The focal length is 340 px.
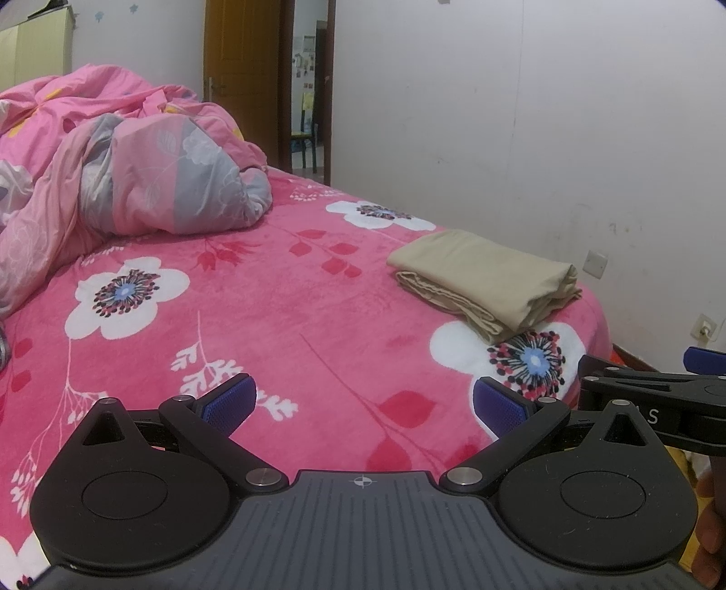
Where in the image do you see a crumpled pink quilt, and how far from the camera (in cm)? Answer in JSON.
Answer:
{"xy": [113, 169], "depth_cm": 52.3}

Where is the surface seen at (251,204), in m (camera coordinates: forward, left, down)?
(0.677, 0.238, -0.202)

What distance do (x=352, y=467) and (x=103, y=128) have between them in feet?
2.69

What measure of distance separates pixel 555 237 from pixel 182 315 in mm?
1219

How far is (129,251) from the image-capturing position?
0.58 metres

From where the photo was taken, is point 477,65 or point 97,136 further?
point 477,65

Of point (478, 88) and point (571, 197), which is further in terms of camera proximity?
point (478, 88)

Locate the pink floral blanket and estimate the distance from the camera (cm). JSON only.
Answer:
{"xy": [273, 308], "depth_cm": 45.7}

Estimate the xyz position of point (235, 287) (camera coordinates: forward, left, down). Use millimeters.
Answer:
(502, 198, -18)

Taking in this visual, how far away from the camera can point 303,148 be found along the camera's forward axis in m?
2.82

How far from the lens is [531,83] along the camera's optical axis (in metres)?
0.97

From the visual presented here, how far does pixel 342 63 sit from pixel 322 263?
1.74m

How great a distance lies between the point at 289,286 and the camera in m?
0.51

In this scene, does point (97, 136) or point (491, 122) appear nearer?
point (97, 136)

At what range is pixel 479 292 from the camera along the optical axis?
42.9 centimetres

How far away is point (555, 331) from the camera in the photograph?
17.14 inches

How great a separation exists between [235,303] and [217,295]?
0.04 metres

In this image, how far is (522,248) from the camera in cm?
125.5

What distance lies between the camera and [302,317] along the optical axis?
0.44m
